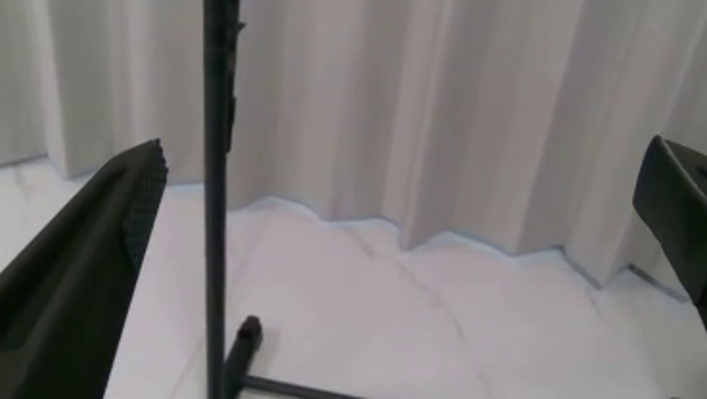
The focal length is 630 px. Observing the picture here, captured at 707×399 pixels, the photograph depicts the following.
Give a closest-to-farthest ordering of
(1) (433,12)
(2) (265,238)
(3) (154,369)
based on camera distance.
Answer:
(3) (154,369) → (1) (433,12) → (2) (265,238)

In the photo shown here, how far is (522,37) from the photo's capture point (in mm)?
1178

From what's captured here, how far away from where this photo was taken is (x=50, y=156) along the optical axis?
1.423m

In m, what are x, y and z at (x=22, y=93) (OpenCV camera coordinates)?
(-0.728, -0.234, 1.348)

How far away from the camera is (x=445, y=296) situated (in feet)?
4.075

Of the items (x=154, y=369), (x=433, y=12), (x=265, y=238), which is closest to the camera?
(x=154, y=369)

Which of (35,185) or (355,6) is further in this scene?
(35,185)

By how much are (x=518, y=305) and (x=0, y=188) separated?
112.2 cm

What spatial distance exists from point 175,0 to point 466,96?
1.996 ft

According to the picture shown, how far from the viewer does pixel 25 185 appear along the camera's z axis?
4.476ft

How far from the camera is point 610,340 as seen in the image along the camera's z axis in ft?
3.926

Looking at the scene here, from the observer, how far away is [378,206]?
1405mm

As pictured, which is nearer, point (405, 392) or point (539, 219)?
point (405, 392)

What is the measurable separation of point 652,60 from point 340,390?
2.667 ft

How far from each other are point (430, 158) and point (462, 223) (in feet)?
0.666

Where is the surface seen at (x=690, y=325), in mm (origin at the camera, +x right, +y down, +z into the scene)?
(678, 252, 1251)

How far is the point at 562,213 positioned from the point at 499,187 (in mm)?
153

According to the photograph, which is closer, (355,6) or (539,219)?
(355,6)

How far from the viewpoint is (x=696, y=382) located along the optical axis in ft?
3.693

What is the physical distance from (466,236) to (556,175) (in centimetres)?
24.7

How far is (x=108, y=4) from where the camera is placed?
1256mm

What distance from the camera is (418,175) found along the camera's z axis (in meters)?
1.286

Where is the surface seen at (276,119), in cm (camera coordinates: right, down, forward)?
(-16.4, -17.1, 133.3)
